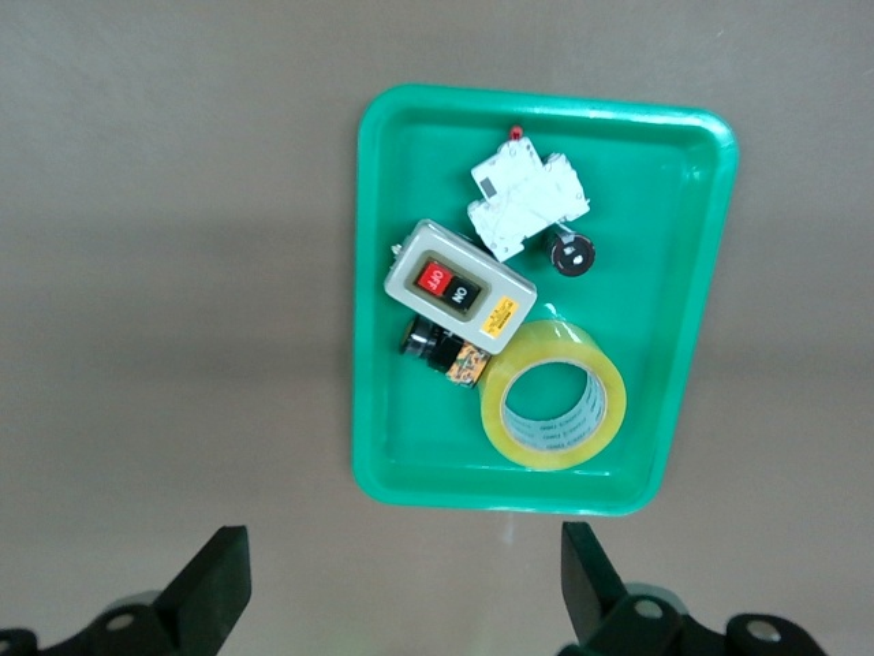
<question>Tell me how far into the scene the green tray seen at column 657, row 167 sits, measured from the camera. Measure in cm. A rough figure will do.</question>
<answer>39 centimetres</answer>
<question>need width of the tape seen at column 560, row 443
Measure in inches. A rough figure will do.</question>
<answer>4 inches</answer>
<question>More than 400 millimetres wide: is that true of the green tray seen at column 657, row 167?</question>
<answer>No</answer>
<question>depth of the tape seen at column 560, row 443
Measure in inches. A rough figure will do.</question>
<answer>17 inches</answer>
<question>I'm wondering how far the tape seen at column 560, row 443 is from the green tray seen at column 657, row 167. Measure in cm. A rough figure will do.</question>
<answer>22 centimetres</answer>
